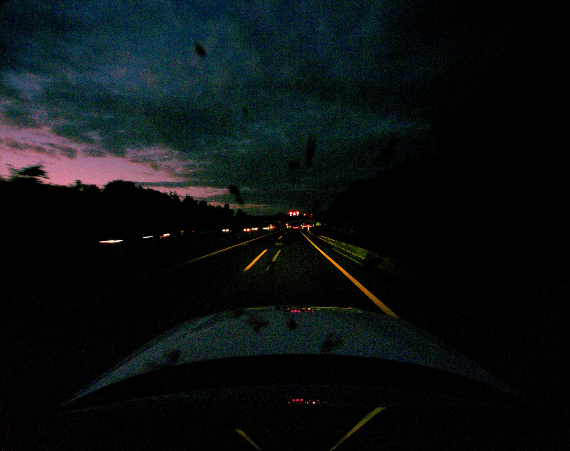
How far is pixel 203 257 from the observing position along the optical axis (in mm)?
10898

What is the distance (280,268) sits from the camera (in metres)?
7.73

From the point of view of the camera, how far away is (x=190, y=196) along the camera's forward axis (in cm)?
7739

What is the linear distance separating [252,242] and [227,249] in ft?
17.5

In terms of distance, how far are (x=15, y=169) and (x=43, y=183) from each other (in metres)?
4.55

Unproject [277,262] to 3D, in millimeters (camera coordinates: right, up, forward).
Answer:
(-463, -1581, 8855)

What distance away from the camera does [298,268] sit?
7.57 meters

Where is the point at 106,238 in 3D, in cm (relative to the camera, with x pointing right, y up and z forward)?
(-3148, -235, 3682)

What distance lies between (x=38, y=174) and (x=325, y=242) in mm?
48224

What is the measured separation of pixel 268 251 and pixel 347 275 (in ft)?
23.3

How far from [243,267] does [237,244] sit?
10742 mm

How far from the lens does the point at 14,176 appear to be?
115ft

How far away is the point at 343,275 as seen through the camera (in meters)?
6.48

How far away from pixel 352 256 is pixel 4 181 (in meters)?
56.4

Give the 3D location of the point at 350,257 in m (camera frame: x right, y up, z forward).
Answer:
(2.87, -1.52, 10.00)

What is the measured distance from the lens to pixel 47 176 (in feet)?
121

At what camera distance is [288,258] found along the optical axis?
9996mm

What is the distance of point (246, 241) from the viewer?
21.7 metres
